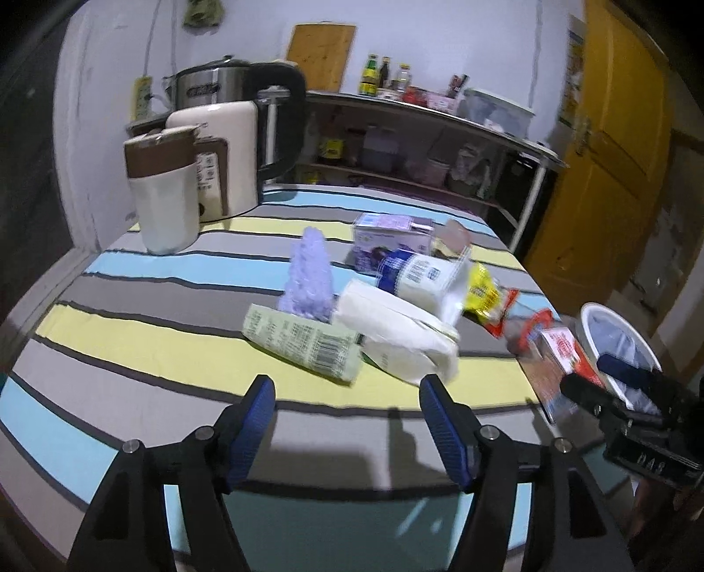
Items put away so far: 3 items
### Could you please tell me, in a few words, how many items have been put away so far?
3 items

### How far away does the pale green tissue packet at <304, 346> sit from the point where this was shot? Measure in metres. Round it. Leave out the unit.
0.17

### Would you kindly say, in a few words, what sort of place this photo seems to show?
An indoor kitchen-like room

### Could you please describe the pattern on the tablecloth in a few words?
Multicoloured stripes with dark lines

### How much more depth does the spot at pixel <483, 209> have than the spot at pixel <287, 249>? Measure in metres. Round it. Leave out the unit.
0.92

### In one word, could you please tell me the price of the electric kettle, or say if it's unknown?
Unknown

